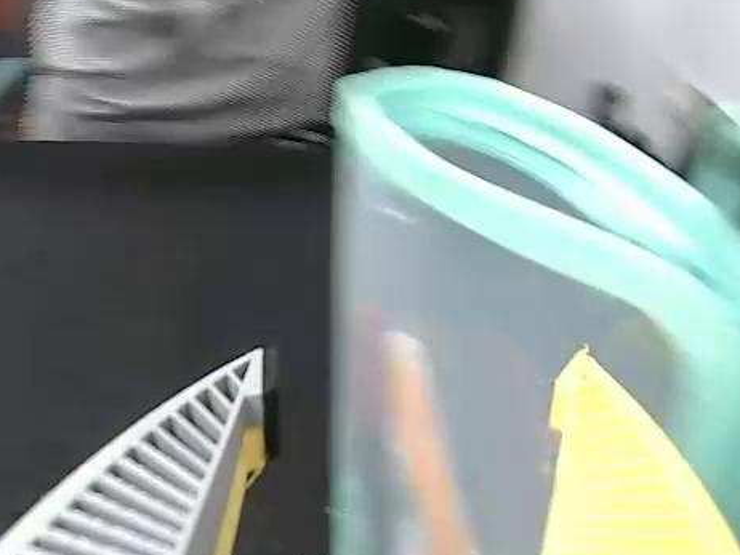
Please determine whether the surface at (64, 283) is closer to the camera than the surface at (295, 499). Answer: no
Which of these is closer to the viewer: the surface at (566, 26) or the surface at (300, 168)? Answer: the surface at (300, 168)
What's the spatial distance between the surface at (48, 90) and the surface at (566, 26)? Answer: 1.211 meters
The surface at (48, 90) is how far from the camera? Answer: 0.688 meters
